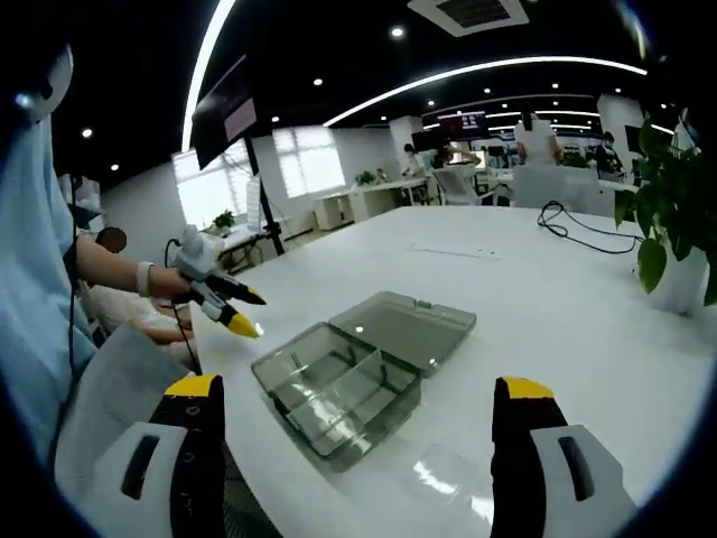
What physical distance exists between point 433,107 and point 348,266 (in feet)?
18.690

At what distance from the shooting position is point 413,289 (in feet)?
1.400

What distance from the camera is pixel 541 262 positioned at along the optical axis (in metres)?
0.390

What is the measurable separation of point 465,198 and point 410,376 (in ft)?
7.007

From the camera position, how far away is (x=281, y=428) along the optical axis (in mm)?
206

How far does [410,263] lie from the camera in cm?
54.0

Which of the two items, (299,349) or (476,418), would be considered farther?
(299,349)

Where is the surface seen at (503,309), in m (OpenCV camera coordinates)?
(0.215, 0.053, 0.304)

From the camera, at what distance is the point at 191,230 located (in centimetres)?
28.2

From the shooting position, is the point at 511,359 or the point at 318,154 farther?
the point at 318,154

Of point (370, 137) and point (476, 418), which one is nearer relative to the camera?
point (476, 418)

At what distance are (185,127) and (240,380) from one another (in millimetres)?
3914

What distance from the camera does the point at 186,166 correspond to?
340.4 centimetres

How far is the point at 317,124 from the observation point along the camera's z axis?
4.829 meters

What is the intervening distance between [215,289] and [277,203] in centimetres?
476.5

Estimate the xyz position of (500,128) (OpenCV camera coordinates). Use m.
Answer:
(3.569, -3.699, 4.384)

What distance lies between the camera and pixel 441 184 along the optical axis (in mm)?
2105
